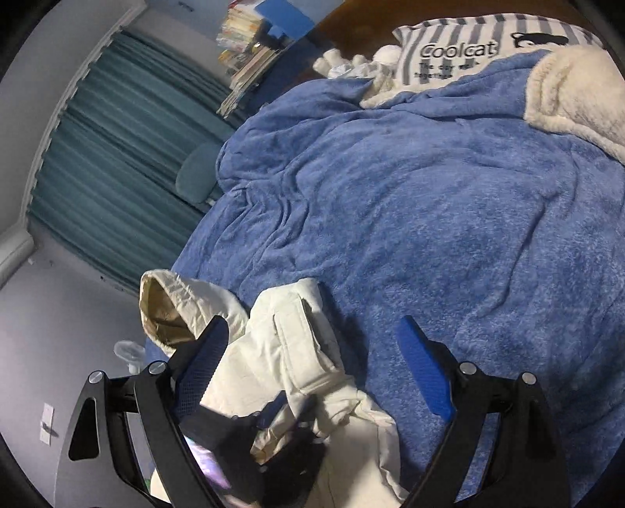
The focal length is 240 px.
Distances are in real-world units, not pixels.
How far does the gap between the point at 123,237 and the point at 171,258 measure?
0.604m

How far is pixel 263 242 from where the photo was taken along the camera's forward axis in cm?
62.5

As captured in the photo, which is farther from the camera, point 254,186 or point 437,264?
point 254,186

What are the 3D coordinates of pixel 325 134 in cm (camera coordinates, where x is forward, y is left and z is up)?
(53.5, -3.0, 30.0)

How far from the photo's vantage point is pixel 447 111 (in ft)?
1.148

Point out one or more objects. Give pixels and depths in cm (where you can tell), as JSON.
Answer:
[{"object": "cream fleece throw", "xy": [577, 90]}, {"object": "jacket", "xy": [265, 359]}, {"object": "striped pillow", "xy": [449, 47]}, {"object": "blue fleece blanket", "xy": [429, 195], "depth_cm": 24.9}]

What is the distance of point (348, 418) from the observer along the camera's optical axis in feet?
0.677

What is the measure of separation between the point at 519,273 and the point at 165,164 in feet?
7.991

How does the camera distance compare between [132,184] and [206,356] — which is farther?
[132,184]

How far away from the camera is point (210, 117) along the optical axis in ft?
5.860

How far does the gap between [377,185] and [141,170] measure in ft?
7.612

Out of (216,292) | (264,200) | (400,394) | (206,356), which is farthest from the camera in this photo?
(264,200)

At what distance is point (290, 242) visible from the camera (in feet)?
1.797

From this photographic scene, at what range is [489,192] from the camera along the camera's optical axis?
192 mm

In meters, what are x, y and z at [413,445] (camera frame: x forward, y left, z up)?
(0.156, -0.092, -0.173)

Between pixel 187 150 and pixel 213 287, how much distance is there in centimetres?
188.6

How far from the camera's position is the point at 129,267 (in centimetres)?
202.7

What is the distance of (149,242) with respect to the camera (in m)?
2.061
